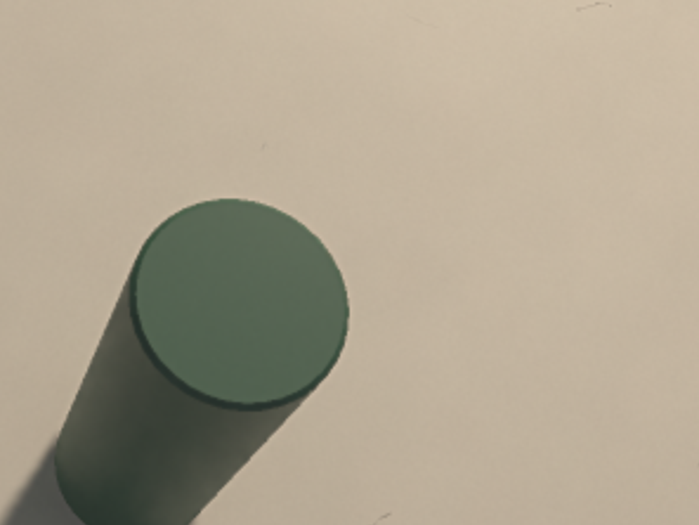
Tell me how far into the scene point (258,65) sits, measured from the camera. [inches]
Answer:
approx. 12.0 inches
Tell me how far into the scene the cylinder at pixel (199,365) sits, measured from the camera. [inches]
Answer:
approx. 7.3 inches
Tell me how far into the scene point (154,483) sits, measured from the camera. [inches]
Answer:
approx. 8.7 inches
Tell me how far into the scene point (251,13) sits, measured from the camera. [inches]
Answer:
approx. 12.2 inches
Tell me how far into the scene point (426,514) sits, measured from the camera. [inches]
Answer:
approx. 11.0 inches
